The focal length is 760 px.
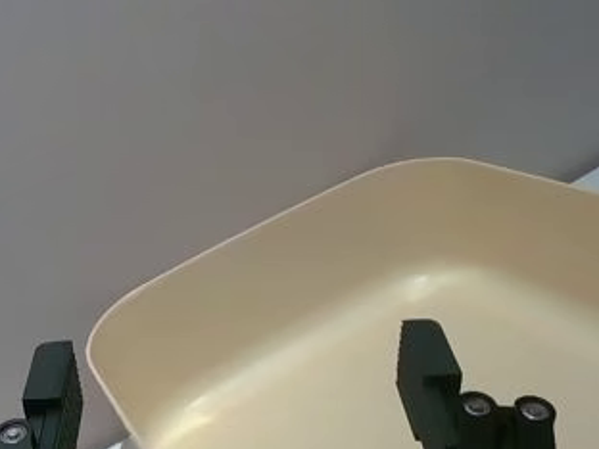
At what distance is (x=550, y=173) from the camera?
564 millimetres

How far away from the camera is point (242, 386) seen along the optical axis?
400 mm

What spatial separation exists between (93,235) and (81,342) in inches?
2.26

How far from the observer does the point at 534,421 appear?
0.161 m

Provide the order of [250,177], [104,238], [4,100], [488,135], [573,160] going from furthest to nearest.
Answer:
1. [573,160]
2. [488,135]
3. [250,177]
4. [104,238]
5. [4,100]

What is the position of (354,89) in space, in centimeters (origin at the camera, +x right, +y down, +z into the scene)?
(3.0, -7.7, 43.6)

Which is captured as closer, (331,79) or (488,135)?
(331,79)

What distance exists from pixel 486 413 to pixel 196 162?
25.3cm

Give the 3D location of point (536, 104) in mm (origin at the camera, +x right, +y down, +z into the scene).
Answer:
(159, -81, 535)

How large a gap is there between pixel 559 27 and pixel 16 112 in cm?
36.9

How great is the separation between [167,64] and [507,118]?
10.07 inches

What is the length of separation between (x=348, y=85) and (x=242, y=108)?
0.231 feet

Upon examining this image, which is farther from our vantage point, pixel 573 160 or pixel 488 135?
pixel 573 160

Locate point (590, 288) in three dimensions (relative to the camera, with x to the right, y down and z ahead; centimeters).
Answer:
(14.5, 3.2, 40.3)

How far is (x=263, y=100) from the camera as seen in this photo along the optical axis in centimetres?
40.1

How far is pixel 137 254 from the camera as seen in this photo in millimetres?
380

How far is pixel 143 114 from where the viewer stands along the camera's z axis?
36.1cm

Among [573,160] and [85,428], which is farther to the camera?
[573,160]

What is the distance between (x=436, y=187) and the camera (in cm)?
45.8

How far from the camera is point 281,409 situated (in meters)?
0.382

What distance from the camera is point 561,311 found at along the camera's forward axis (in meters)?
0.418

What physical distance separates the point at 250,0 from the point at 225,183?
95 millimetres

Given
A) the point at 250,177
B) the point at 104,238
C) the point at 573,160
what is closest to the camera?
the point at 104,238
